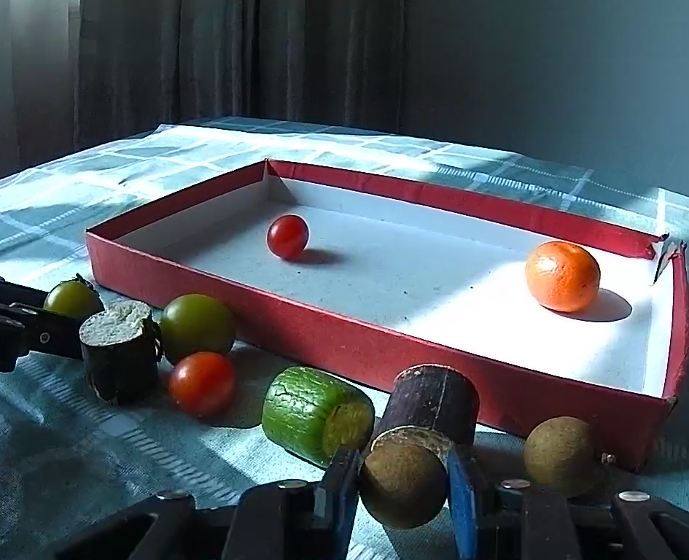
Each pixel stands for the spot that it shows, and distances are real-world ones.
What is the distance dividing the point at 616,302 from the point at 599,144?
3.049 feet

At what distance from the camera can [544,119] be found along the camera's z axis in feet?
3.816

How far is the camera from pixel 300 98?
1185 millimetres

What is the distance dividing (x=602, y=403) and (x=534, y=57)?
115.9 centimetres

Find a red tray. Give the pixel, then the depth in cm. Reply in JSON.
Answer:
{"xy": [408, 345], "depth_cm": 20.7}

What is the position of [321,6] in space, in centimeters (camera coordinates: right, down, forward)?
(-7.0, -67.5, 122.7)

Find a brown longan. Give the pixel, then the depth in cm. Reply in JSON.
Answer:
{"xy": [402, 484], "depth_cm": 11.9}

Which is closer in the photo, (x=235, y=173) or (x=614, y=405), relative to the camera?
(x=614, y=405)

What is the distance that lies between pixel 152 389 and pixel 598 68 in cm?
113.8

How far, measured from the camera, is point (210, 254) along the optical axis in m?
0.352

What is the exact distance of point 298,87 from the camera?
1164 millimetres

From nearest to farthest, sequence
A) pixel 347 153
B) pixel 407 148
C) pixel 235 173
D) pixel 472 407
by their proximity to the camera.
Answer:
pixel 472 407 → pixel 235 173 → pixel 347 153 → pixel 407 148

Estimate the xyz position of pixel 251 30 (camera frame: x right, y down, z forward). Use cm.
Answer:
(-21.2, -54.2, 108.9)

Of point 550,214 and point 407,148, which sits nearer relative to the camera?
point 550,214

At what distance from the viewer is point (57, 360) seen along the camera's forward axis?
24.5 cm

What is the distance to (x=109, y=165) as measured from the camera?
59.2cm

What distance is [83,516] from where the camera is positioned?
158 millimetres

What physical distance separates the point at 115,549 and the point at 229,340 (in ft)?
0.555

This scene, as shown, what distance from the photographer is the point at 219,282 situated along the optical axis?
0.823 ft
